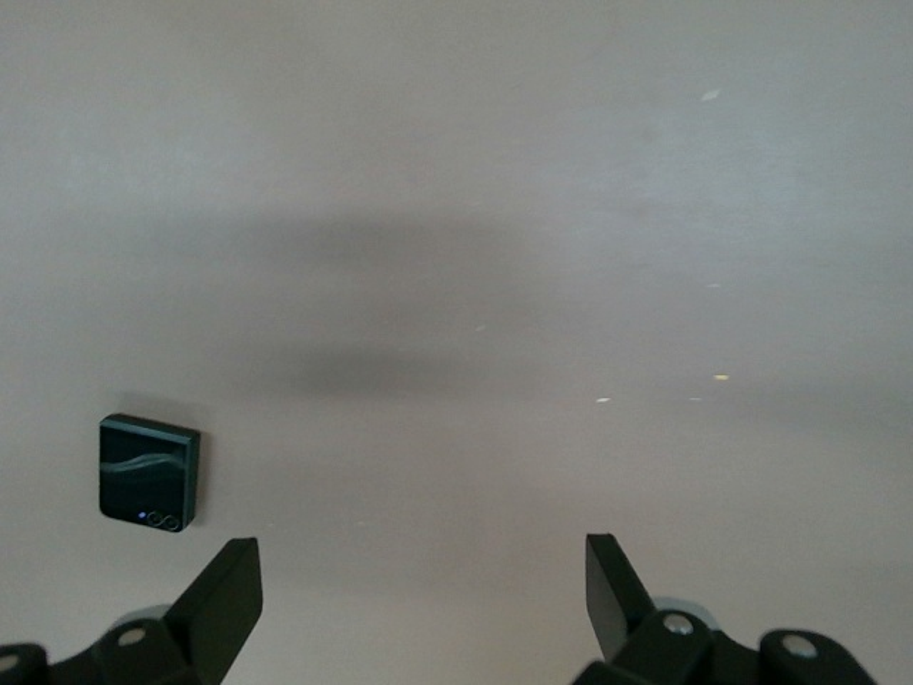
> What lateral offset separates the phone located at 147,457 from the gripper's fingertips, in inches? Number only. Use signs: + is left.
8.7
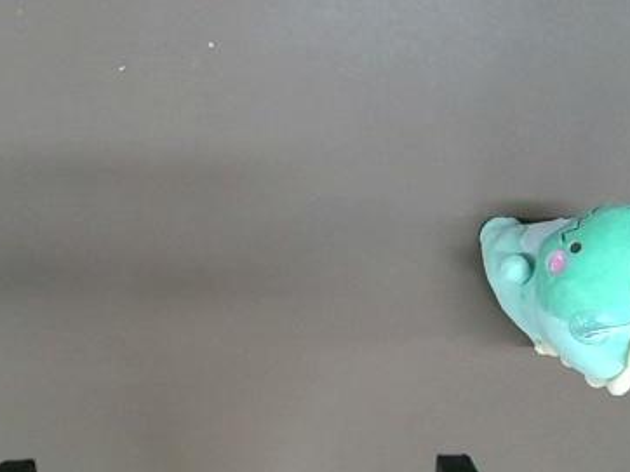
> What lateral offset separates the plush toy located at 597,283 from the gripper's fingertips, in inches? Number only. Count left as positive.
-8.8
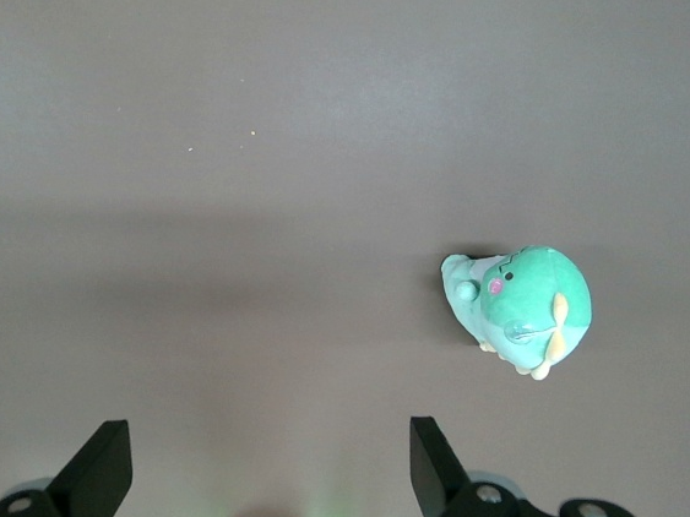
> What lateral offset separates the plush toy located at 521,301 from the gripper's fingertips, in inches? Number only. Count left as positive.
-8.8
